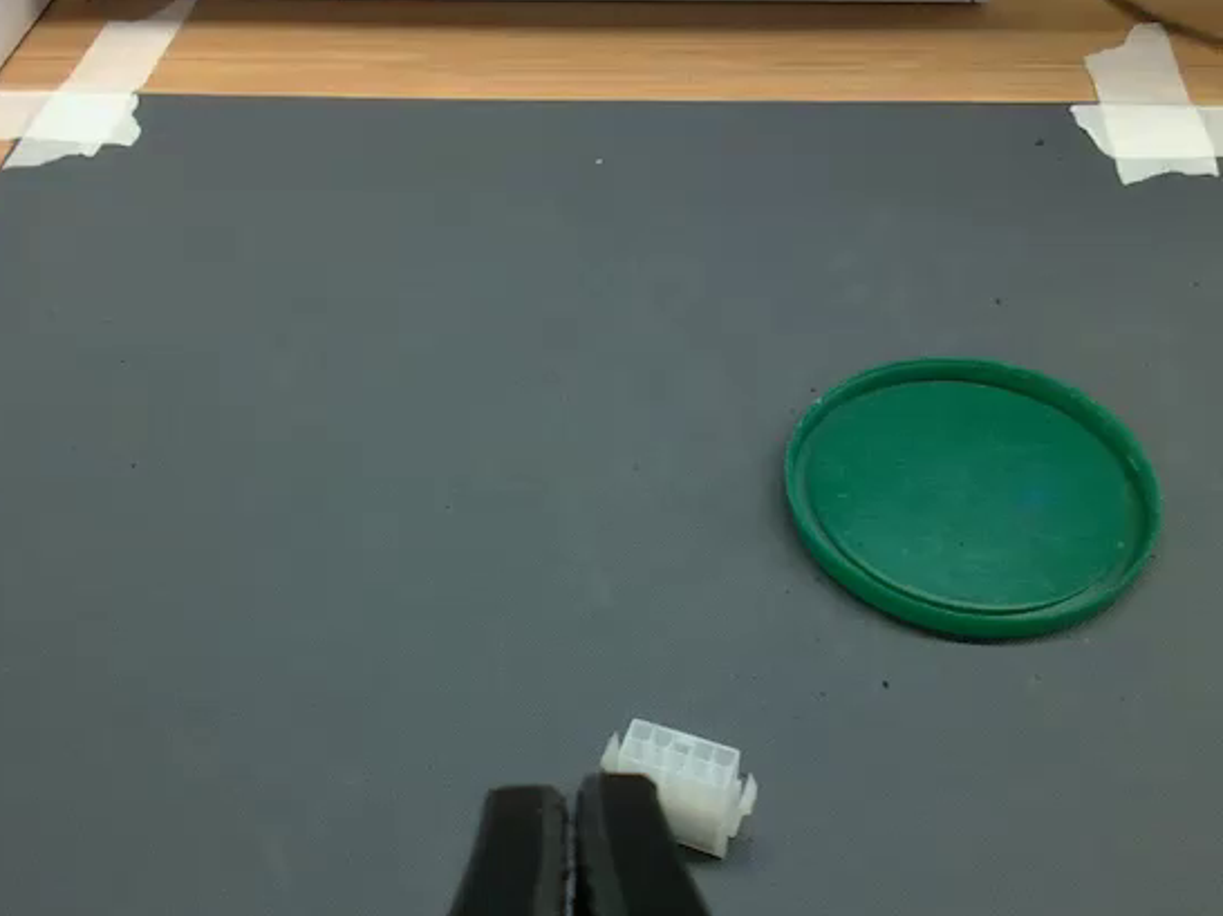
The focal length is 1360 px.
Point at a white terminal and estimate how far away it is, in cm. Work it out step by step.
Pixel: (708, 802)
Edge pixels: (602, 758), (752, 812)
Apparent size = √((752 - 602)² + (812 - 758)²) = 159 px
True size ≈ 3.2 cm
Depth = focal length × true size / apparent size = 1360 × 3.2 / 159 = 27.4 cm
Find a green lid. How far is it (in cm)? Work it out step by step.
Pixel: (966, 491)
Edge pixels: (789, 498), (1159, 498)
Apparent size = 1159 - 789 = 370 px
True size ≈ 8.6 cm
Depth = focal length × true size / apparent size = 1360 × 8.6 / 370 = 31.6 cm
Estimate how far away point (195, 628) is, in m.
0.329
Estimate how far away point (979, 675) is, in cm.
30.1
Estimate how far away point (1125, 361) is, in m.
0.363
